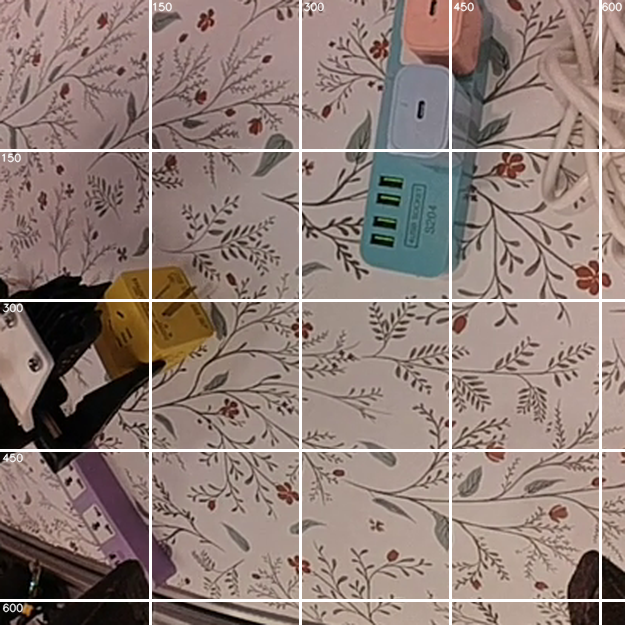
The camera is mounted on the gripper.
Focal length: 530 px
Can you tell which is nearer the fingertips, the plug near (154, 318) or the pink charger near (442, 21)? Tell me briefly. Looks like the pink charger.
